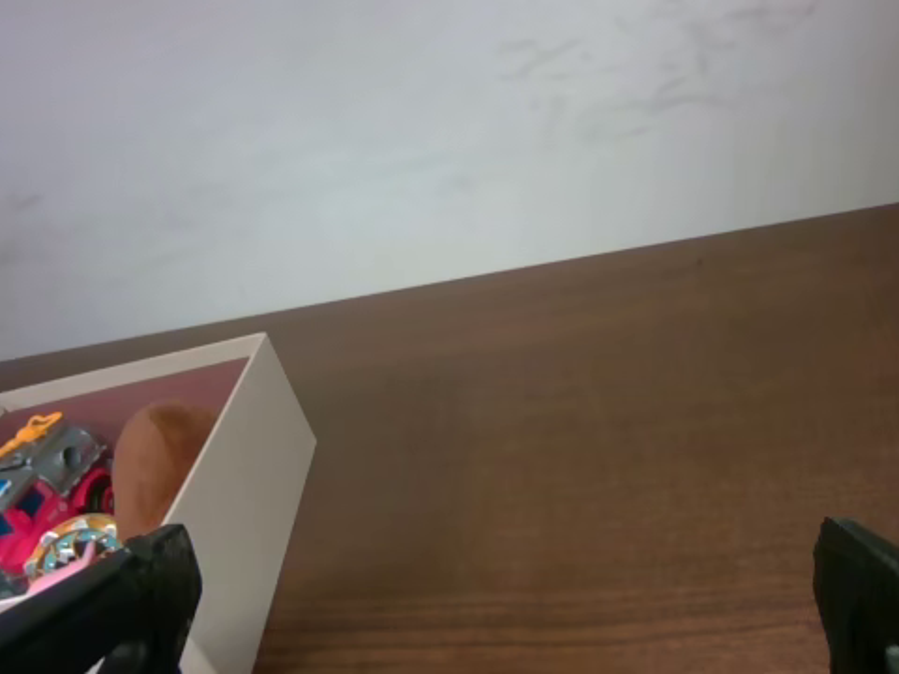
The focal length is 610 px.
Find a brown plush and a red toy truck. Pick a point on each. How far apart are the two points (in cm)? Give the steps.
Brown plush: pixel (167, 429), depth ≈ 32.6 cm
Red toy truck: pixel (47, 485), depth ≈ 35.6 cm
Difference across the image ≈ 9.6 cm
Depth difference = 35.6 − 32.6 = 3.0 cm
Total distance = √(difference across the image² + depth difference²) = √(9.6² + 3.0²) = 10.1 cm
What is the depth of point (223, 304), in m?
0.675
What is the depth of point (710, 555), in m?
0.287
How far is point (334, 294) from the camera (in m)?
0.662
